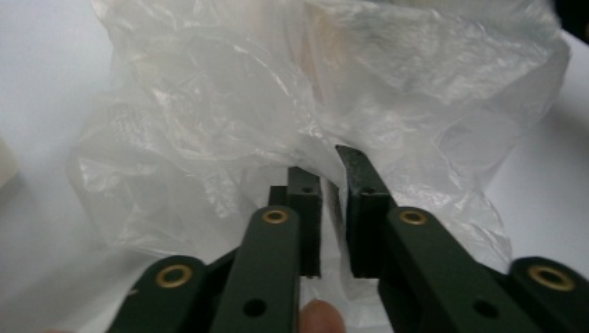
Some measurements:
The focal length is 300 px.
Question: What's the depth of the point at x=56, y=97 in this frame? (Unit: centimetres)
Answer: 11.9 cm

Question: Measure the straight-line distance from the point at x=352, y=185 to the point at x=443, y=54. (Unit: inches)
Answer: 4.0 in

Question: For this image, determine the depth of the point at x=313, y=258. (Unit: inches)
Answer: 3.2 in

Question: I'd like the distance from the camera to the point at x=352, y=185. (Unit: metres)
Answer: 0.083 m

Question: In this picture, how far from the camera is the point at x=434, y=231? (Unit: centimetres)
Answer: 6.8 cm

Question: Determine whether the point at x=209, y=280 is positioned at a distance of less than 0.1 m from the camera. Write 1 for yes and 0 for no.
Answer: 1

